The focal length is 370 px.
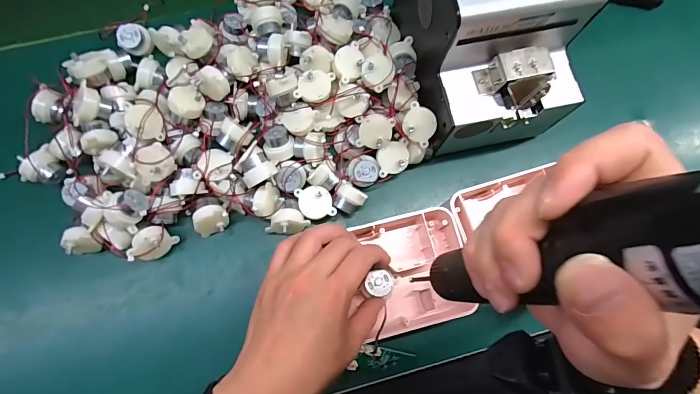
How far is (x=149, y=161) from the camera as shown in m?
0.33

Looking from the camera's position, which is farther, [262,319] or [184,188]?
[184,188]

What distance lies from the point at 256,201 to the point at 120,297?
15.9cm

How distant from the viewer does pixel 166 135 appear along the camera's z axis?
0.36m

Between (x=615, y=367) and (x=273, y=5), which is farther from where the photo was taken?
(x=273, y=5)

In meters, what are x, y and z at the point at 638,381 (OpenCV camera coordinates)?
(0.143, 0.092, 0.184)

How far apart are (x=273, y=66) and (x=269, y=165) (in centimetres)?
10.9

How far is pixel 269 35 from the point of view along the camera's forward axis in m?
0.37

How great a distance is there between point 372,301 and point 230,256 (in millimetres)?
151

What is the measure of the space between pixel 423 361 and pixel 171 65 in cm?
38.5

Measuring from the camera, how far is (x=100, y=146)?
35.2 cm

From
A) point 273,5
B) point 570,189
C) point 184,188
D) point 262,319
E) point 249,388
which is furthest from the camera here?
point 273,5

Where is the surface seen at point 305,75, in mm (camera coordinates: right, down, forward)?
(-43, -118, 358)

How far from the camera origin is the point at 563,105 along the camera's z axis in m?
0.35

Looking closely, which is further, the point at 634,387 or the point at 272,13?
the point at 272,13

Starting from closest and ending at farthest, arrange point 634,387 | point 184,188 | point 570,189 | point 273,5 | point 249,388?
1. point 570,189
2. point 634,387
3. point 249,388
4. point 184,188
5. point 273,5

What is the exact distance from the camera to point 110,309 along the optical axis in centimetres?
34.8

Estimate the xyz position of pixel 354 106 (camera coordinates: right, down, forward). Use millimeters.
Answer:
(5, -89, 366)

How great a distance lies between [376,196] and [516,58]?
17.8cm

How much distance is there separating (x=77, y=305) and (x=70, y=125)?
170 millimetres

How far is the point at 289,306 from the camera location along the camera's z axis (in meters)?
0.26

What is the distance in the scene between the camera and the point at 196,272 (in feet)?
1.20

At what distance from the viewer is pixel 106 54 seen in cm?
37.2
